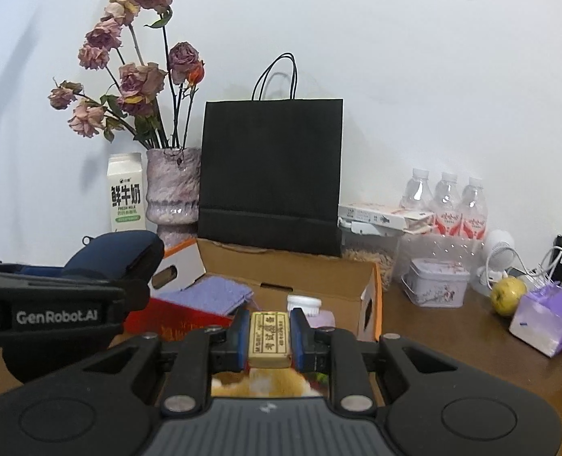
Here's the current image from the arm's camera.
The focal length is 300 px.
From where this photo was taken, how far away is the plush toy at (261, 385) in millimetres?
Answer: Approx. 211 millimeters
Which sits in front relative to the camera, the spot at (100, 228) or the spot at (142, 438)?
Answer: The spot at (142, 438)
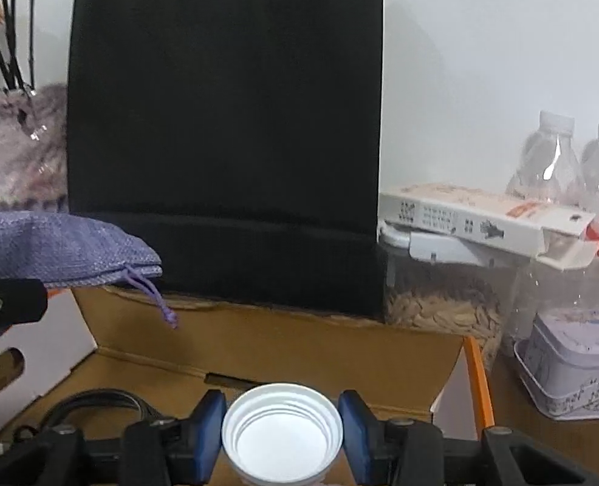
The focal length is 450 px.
From where this photo was taken, how far away is the flat carton at (482, 215) in millimetres?
Answer: Approx. 278 millimeters
Which sits in front relative to the camera, the box at (282, 349) or the spot at (444, 72)?
Answer: The box at (282, 349)
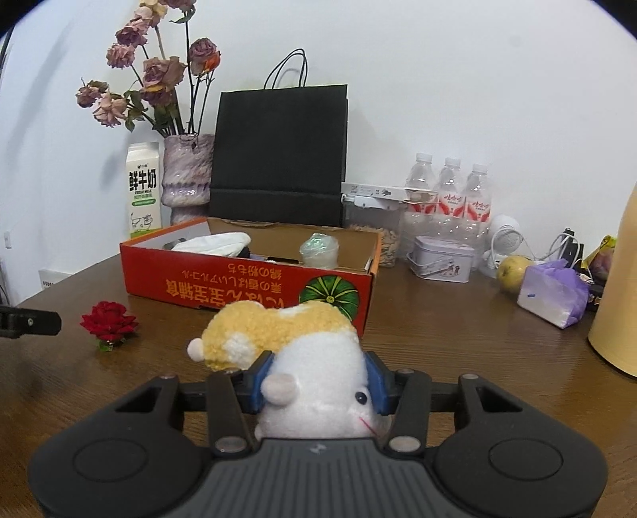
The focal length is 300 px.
From where this photo was taken, how far away is the tin at (442, 259) in millimetres?
Answer: Approx. 477 millimeters
Which sits in front relative to the camera, the spot at (405, 85) or the apple at (514, 271)?
Answer: The apple at (514, 271)
